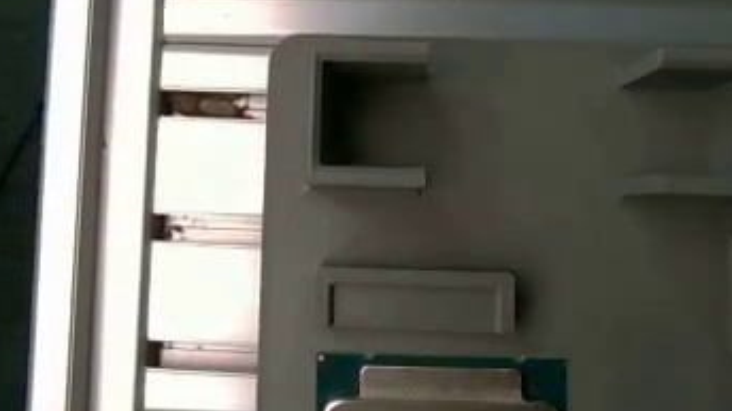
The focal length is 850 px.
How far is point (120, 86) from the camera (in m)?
0.275
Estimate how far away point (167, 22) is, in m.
0.275
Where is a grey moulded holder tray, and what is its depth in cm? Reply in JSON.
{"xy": [713, 101], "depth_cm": 25.2}
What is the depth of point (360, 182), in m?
0.225
